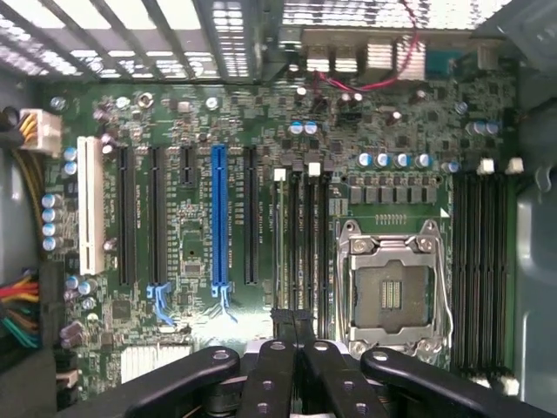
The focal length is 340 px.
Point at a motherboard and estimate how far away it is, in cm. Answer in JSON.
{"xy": [210, 209], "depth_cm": 23.0}
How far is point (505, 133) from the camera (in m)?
0.239
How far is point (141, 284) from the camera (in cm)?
22.9
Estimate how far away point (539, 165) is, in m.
0.223
